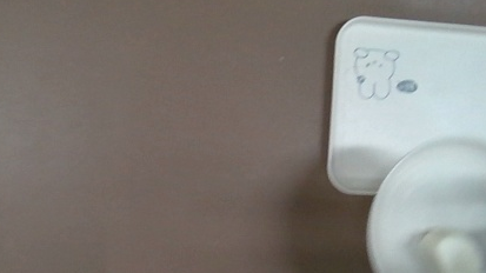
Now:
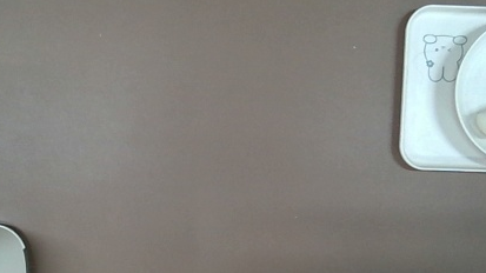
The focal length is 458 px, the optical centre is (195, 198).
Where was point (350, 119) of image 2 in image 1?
[276, 137]
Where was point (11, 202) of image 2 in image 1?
out of view
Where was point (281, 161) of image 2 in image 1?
[201, 182]
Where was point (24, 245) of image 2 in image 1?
out of view
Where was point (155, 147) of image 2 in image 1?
[60, 164]
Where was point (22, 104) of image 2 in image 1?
out of view
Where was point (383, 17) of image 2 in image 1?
[312, 26]
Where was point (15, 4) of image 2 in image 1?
out of view
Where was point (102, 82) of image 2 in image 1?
out of view
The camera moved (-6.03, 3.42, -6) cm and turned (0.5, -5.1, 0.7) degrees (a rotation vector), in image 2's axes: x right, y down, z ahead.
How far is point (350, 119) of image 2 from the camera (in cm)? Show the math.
In image 1: (276, 137)
Lens distortion: small
With the camera's turn undone = (276, 137) rotated by (-0.5, 5.1, -0.7) degrees = (318, 139)
Shift in x = 318 - 350 = -32 px
Pixels from centre = 318 - 195 = 123 px
Depth = (focal length * move right - pixels from centre * move ahead) / shift = (458 * (-6.03) - 123 * (-6)) / (-32) = (-2761.74 - (-738)) / (-32) = -2023.74 / (-32) = 63.2 cm
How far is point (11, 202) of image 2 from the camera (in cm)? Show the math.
In image 1: out of view, so can't triangulate
Depth: about 63.0 cm
